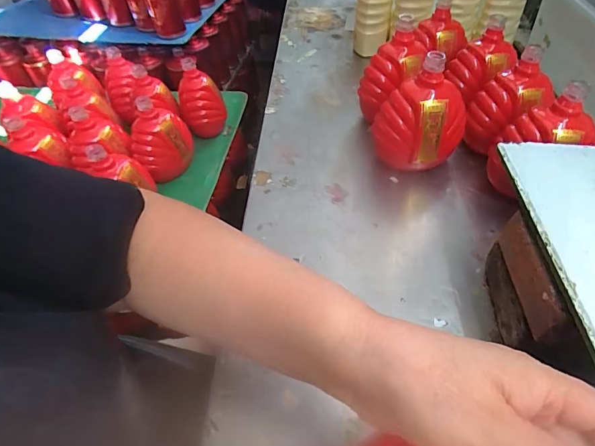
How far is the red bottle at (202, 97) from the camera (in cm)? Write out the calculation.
Opposite edges: (185, 56), (214, 137)
True span ≈ 19.6 cm
Apparent span = √((214 − 185)² + (137 − 56)²) = 86 px
Focal length ≈ 370 px
Depth = focal length × true span ÷ apparent span = 370 × 19.6 ÷ 86 = 84.3 cm
